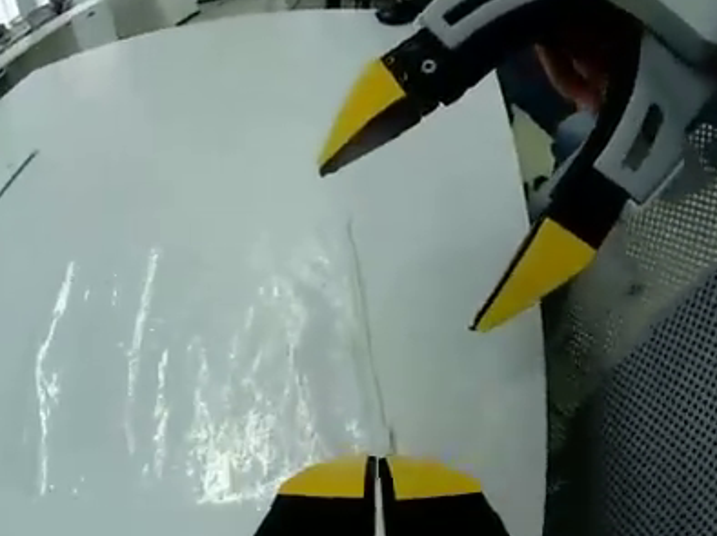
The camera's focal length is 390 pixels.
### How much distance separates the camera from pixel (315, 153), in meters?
0.309

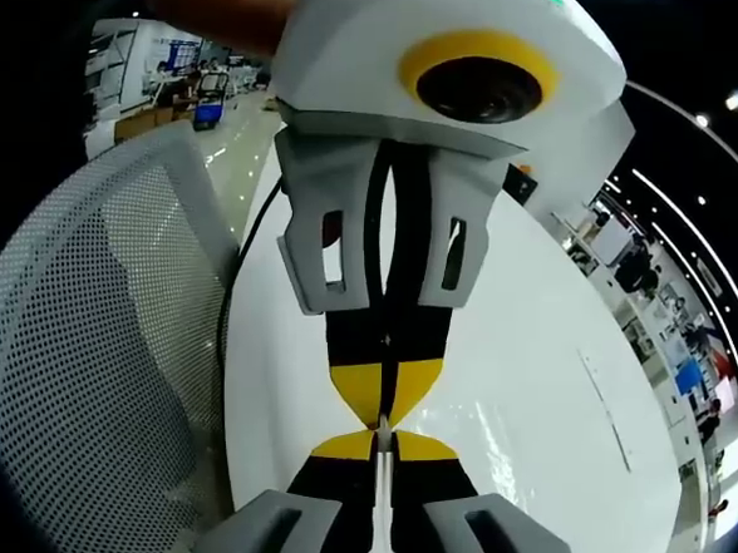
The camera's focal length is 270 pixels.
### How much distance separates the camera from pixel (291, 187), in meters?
0.085

